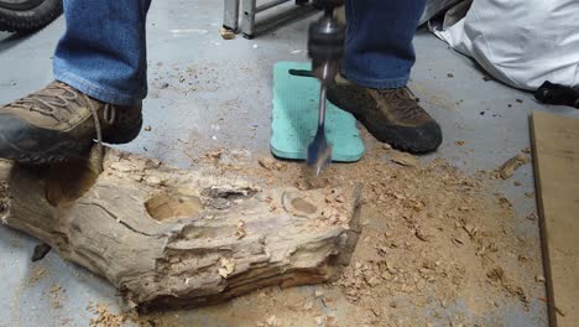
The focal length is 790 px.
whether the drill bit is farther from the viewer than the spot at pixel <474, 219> no
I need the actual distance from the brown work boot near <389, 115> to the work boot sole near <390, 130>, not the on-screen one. 0.03 m
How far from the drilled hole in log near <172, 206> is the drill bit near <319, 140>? 0.26 m
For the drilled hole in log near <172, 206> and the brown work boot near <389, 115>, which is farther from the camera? the brown work boot
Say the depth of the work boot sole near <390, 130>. 1.63 m
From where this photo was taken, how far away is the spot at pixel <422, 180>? 1.54 m
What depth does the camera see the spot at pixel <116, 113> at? 1.36 m
